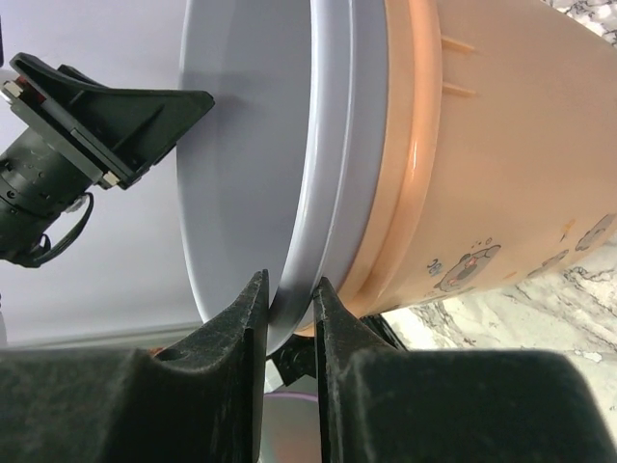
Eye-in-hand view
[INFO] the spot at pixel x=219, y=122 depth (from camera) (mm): 292
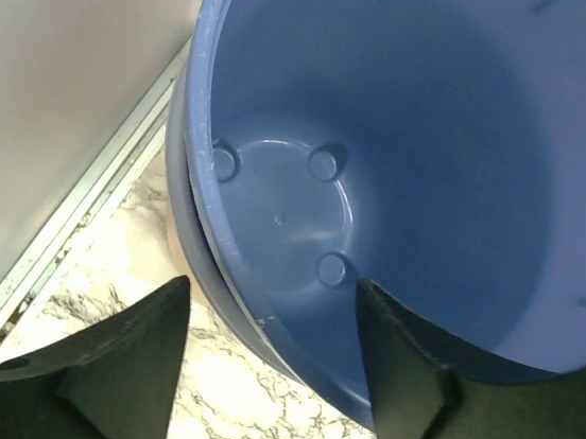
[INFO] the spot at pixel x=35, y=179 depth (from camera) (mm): 327
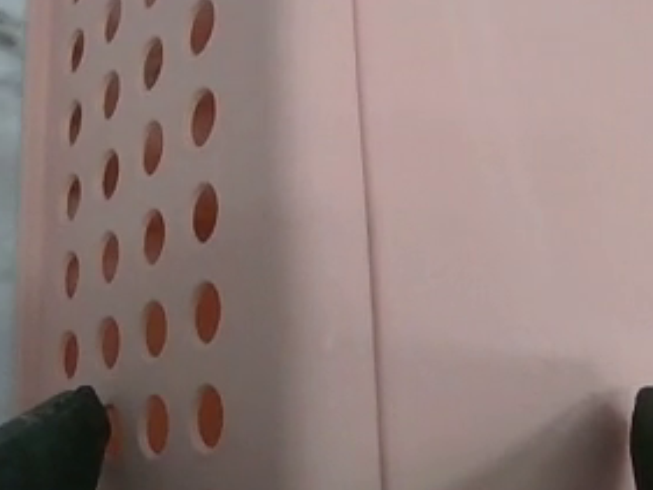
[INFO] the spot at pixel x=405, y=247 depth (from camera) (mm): 127
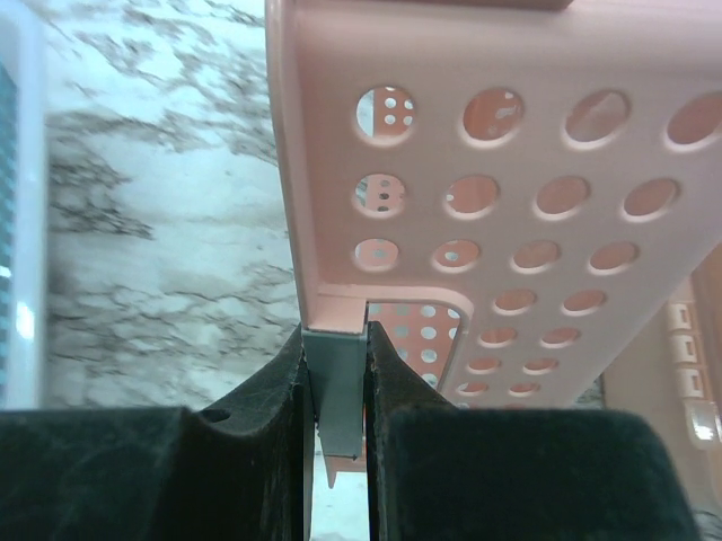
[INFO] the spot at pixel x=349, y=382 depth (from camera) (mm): 122
